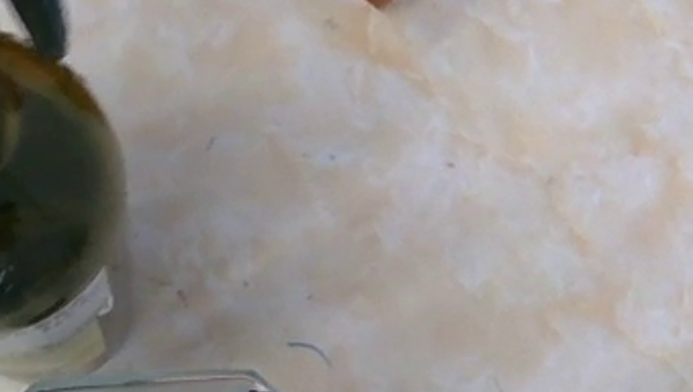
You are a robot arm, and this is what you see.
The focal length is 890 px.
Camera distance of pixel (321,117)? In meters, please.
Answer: 0.42 m or so.
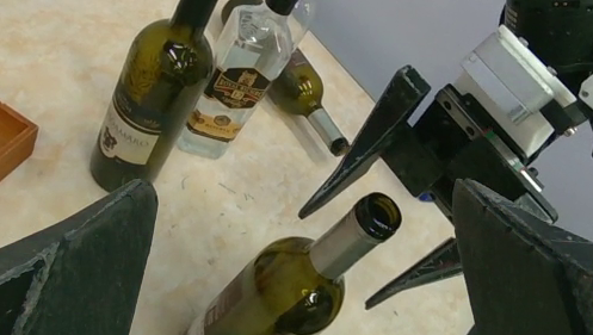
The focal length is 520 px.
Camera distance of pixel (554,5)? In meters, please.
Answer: 0.29 m or so.
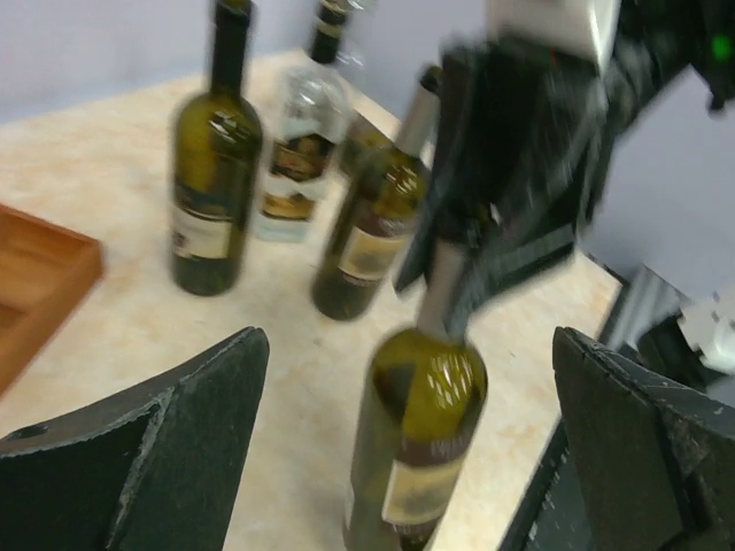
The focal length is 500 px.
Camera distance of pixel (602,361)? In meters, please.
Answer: 0.11 m or so.
